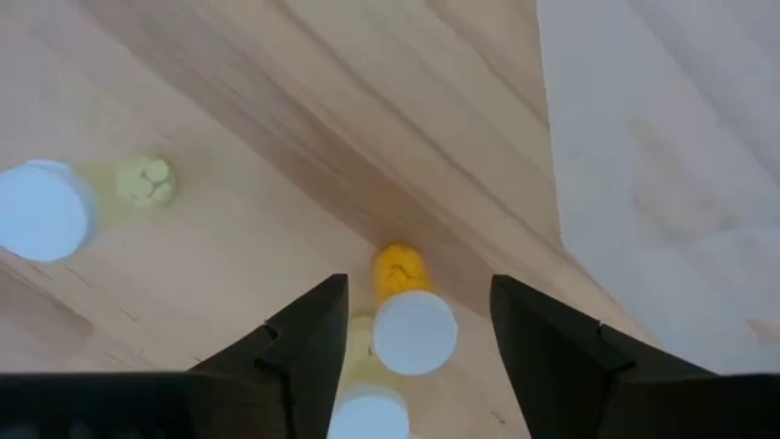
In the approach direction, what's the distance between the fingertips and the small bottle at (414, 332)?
Approximately 0.6 cm.
